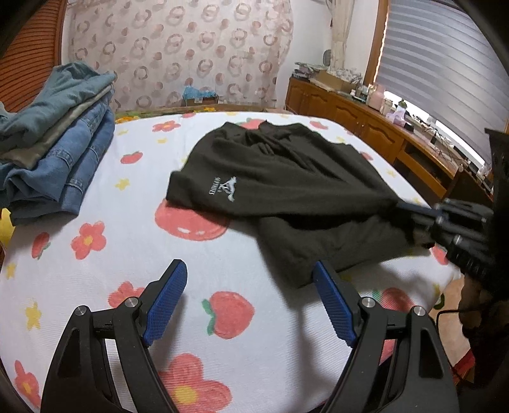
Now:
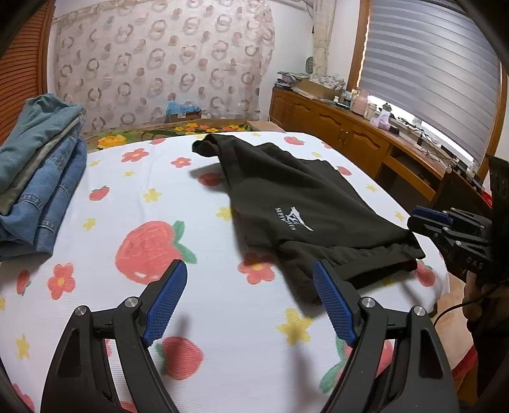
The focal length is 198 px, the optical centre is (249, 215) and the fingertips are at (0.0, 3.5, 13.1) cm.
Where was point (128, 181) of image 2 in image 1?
[162, 147]
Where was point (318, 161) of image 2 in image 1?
[343, 145]
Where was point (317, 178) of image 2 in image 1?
[344, 159]
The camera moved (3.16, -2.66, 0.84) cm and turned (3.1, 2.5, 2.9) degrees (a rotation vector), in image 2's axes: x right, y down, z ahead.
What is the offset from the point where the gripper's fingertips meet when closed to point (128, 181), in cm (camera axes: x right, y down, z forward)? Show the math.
In image 1: (162, 147)
Lens distortion: too large to triangulate
Depth by eye ≈ 23.4 cm
Right of the camera ≈ -16.7 cm
Down from the camera ≈ -4.7 cm
From the fingertips = (right, down, depth) - fingertips = (-16.7, -4.7, 23.4) - (0.0, 3.5, 13.1) = (-16.7, -8.2, 10.3) cm
Between the fingers? no
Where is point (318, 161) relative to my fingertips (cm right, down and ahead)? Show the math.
In image 1: (343, 145)
Lens distortion: too large to triangulate
Depth by eye ≈ 31.8 cm
Right of the camera ≈ 11.9 cm
Down from the camera ≈ -9.3 cm
From the fingertips = (right, down, depth) - fingertips = (11.9, -9.3, 31.8) - (0.0, 3.5, 13.1) = (11.9, -12.8, 18.7) cm
Between the fingers? no
